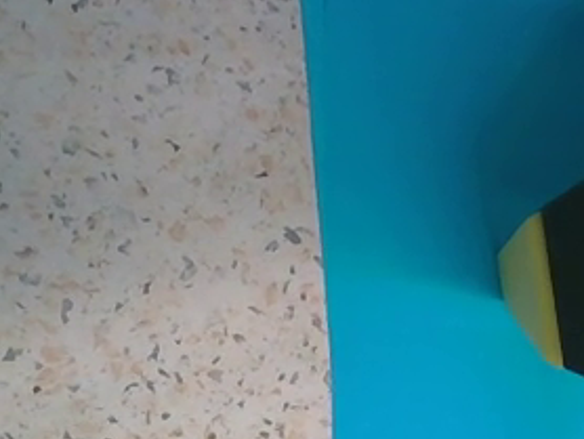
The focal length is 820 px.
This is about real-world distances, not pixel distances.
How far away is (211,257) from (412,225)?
56mm

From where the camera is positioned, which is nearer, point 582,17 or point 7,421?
point 7,421

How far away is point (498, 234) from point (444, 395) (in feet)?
0.159

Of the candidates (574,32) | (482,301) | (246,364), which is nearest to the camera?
(246,364)

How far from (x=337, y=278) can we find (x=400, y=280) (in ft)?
0.062

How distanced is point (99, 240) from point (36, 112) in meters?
0.028

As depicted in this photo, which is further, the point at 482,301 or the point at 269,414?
the point at 482,301

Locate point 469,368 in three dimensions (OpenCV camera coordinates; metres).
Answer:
(0.049, 0.041, 0.221)

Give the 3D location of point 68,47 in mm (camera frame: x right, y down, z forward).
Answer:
(-45, -35, 184)

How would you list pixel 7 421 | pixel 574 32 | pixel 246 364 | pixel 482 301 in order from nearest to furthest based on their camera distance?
pixel 7 421 < pixel 246 364 < pixel 482 301 < pixel 574 32

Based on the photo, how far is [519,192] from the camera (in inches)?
9.15

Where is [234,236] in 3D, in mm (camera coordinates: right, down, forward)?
(-13, 4, 195)

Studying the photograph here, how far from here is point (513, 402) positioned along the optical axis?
8.91 inches

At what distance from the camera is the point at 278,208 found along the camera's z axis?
0.660 ft

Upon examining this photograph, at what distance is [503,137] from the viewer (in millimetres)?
232

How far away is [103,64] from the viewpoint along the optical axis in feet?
0.614

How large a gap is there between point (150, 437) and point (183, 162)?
61mm

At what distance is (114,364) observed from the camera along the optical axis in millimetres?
181

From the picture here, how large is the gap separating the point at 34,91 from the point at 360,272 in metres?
0.083

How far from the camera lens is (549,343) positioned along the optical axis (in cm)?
17.5

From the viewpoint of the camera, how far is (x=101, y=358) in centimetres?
18.0

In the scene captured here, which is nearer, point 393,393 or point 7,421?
point 7,421

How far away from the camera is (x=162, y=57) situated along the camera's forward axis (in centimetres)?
19.3
